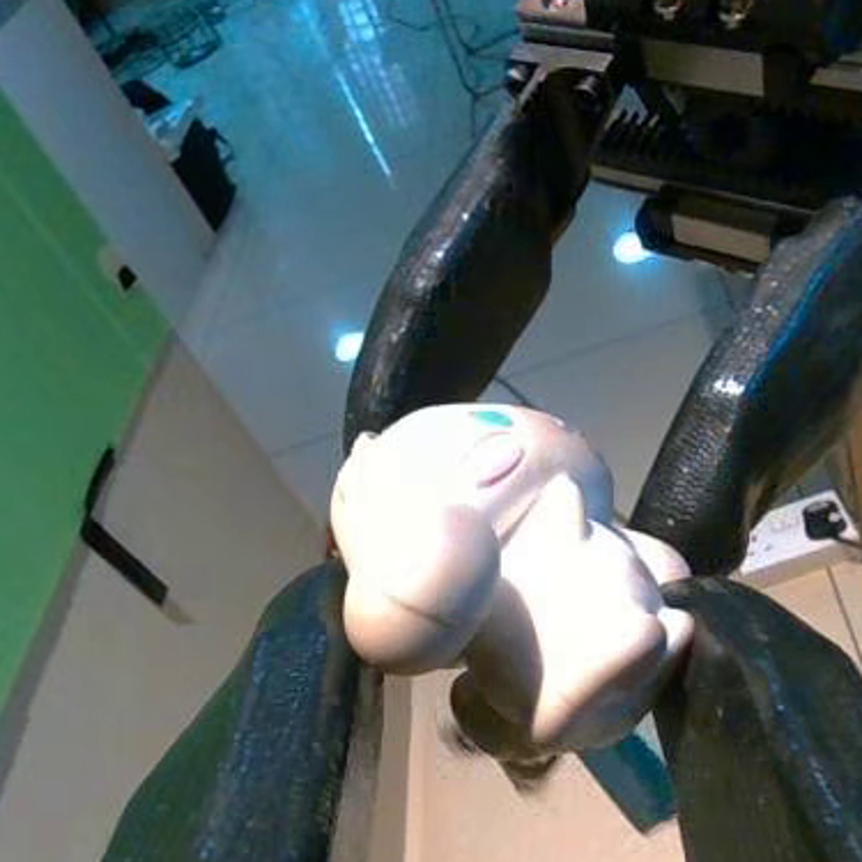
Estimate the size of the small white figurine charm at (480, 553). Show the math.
Physical size ≈ 3.6 cm
Edges: (352, 456), (656, 686)
Size in the image = √((656 − 352)² + (686 − 456)²) = 381 px
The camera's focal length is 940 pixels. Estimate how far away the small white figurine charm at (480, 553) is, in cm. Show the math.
Distance from the camera = focal length × physical size / size in the image = 940 × 3.6 / 381 = 8.9 cm
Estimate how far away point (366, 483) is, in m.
0.088
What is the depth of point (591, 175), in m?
0.161
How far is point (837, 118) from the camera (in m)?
0.130
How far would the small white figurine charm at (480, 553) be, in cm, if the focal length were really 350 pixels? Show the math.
Distance from the camera = focal length × physical size / size in the image = 350 × 3.6 / 381 = 3.3 cm
